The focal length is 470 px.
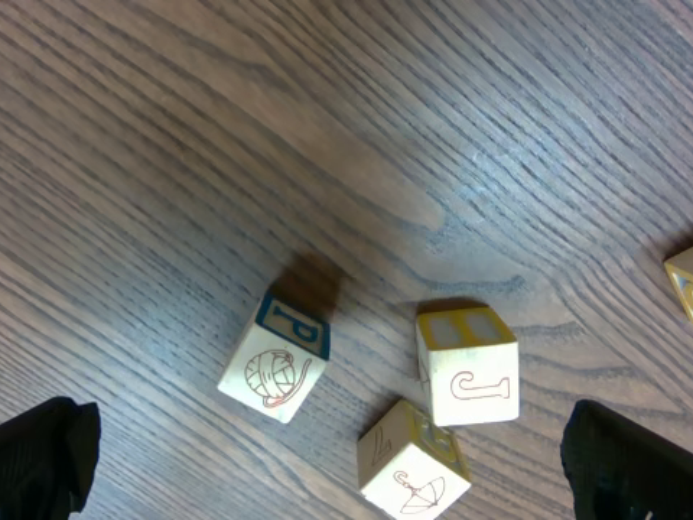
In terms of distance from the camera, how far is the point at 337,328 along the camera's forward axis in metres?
0.191

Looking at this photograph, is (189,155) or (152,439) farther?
(152,439)

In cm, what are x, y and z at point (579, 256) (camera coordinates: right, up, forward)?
(8.7, 0.1, 18.2)

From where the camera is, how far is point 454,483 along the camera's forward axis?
17.7cm

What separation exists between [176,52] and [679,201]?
18.6 cm

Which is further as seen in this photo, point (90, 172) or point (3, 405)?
point (3, 405)

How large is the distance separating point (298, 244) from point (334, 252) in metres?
0.014

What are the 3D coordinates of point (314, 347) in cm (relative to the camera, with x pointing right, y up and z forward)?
(-1.2, -3.1, 16.5)

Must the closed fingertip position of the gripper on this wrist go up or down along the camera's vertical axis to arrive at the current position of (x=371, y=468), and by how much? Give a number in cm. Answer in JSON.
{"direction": "down", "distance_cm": 4.7}

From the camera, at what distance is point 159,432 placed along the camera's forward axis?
0.205m

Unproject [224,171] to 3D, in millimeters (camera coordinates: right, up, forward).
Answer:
(-45, 33, 171)

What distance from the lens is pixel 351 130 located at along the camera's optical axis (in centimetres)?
16.8

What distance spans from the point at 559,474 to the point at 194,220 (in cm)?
19.1

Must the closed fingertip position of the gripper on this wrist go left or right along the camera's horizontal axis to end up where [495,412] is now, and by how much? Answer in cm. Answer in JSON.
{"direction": "right", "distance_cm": 6.0}

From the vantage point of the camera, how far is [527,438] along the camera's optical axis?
20.7 centimetres

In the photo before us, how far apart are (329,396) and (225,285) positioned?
65 mm

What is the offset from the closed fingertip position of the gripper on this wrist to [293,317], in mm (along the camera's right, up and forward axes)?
(-12, 13, 81)

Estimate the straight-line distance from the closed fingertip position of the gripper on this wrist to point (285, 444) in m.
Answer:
0.124

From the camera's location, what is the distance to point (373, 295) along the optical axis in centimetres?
18.6

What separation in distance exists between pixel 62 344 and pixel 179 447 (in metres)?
0.069

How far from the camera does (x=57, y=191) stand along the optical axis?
0.564 ft

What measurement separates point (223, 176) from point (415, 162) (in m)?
0.070

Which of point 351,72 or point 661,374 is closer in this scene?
point 351,72

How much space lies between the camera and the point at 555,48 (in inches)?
6.32

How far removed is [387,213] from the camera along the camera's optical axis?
17.7 cm
